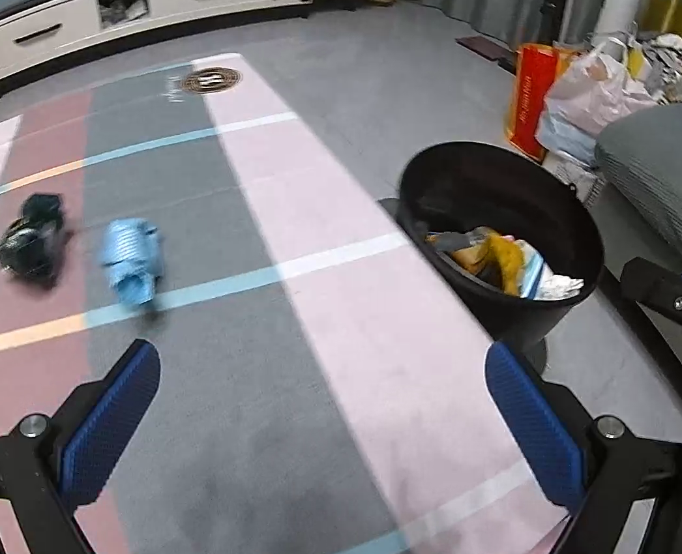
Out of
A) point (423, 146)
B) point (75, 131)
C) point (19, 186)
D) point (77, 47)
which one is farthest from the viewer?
point (77, 47)

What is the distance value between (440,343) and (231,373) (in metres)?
0.147

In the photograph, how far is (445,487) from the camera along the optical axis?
219mm

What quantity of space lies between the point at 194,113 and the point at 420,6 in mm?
2478

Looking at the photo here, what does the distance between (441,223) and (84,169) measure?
16.33 inches

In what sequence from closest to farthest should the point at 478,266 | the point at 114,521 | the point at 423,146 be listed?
the point at 114,521 → the point at 478,266 → the point at 423,146

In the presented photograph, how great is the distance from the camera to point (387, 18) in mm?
1926

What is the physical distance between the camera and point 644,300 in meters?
0.142

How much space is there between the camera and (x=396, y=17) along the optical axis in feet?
6.409

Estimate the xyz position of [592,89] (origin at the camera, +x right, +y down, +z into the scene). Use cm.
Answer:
(63.6, -44.1, 77.3)

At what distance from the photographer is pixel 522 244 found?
1.232ft

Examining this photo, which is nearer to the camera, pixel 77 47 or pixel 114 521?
pixel 114 521

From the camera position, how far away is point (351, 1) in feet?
6.308

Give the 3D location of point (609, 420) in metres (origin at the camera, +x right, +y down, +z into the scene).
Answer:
(0.059, 0.033, 0.070)

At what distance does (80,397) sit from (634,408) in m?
0.960

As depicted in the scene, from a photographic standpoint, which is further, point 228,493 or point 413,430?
point 413,430

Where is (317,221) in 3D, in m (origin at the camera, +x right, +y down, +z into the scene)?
(-0.020, -0.047, 0.341)

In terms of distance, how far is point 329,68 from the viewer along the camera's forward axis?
143.0 centimetres

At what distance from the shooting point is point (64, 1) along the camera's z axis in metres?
1.084

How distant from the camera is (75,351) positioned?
0.794ft

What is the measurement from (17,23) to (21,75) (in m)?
0.270

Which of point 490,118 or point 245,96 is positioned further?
point 490,118

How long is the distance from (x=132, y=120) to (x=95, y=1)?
146.5 centimetres
